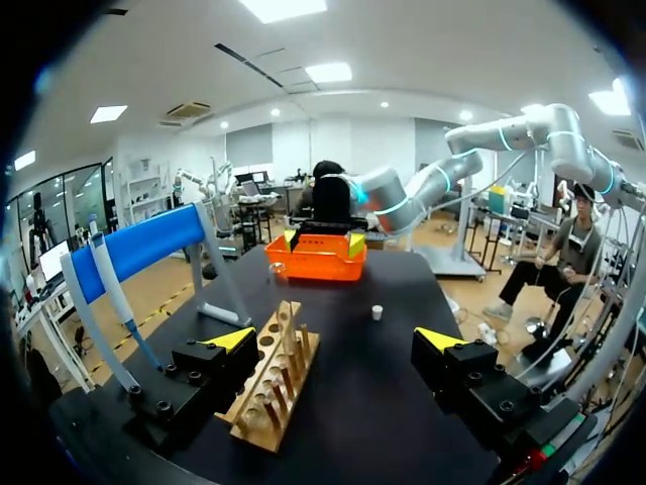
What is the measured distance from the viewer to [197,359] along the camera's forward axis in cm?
6.1

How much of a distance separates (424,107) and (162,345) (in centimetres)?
503.2

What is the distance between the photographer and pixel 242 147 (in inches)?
206.01

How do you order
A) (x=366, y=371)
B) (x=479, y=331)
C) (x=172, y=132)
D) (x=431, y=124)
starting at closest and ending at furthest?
(x=366, y=371) < (x=479, y=331) < (x=172, y=132) < (x=431, y=124)

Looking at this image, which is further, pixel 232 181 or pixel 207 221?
pixel 232 181

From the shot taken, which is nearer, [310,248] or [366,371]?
[366,371]

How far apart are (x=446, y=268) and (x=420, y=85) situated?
2.98 meters

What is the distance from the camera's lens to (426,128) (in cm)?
435.3

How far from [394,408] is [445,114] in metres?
5.34

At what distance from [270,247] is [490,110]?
4.56 metres

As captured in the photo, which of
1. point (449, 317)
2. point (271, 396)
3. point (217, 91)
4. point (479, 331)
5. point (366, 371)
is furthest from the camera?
point (217, 91)

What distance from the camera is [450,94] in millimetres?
2578

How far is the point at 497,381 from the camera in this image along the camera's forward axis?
0.155 feet

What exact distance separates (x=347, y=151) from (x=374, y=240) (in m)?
3.36

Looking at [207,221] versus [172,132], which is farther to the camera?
[172,132]

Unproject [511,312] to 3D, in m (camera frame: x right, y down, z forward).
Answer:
(1.487, 0.499, 1.283)

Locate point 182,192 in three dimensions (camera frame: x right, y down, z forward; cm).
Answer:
(-213.5, -85.6, 239.1)

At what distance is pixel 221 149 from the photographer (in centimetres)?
523.2

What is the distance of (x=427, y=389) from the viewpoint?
267 mm

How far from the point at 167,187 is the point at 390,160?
537.7 cm

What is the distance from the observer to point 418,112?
3.85 meters

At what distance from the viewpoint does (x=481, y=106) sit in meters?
2.53

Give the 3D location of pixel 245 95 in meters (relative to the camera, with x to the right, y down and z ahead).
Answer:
(-1.550, -2.786, 2.797)
